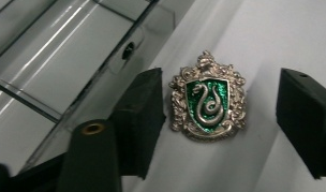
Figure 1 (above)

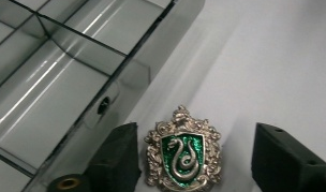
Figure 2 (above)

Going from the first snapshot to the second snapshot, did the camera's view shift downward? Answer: no
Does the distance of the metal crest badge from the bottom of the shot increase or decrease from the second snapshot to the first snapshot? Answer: increase
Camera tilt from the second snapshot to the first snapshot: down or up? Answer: down
